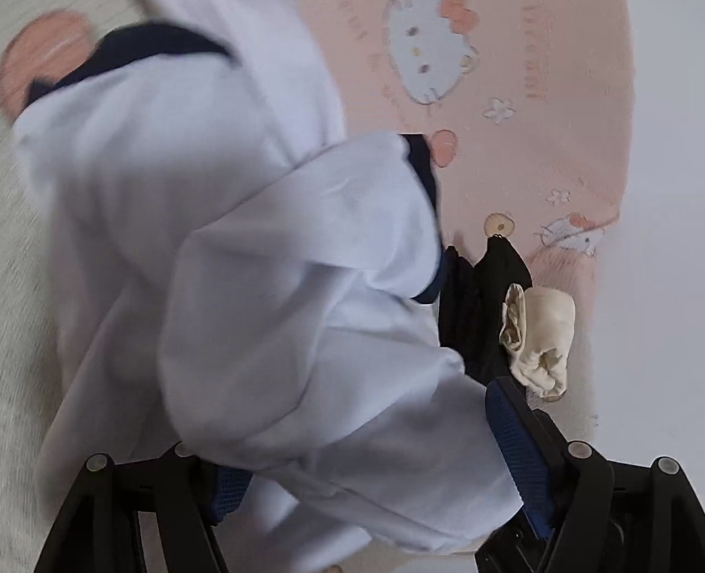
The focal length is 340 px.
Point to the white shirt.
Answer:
(254, 264)

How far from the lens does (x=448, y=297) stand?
0.431 meters

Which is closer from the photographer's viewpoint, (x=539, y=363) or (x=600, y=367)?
(x=539, y=363)

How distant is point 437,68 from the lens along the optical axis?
1.245 feet

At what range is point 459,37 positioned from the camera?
0.346 meters

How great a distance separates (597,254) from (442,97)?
1.699 feet

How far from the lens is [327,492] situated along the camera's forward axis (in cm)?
9.1

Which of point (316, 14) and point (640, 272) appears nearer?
point (316, 14)

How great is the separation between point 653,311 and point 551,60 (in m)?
0.541

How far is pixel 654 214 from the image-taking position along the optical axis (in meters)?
0.584

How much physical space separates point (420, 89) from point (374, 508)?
0.458m

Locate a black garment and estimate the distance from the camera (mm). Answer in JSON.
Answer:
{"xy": [474, 309], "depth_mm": 397}

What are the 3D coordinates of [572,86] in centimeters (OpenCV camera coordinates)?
(36.0, -34.0, 41.1)

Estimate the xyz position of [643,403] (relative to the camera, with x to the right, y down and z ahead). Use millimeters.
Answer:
(531, 219, 430)

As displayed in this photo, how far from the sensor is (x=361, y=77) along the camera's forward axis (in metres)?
0.298

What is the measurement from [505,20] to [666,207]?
64.7 centimetres

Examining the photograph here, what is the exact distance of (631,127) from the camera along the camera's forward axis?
0.457 metres

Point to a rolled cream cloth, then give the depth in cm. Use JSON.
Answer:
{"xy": [541, 342], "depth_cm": 37.2}

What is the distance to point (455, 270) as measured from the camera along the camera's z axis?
44.5 cm

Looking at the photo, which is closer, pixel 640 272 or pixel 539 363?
pixel 539 363
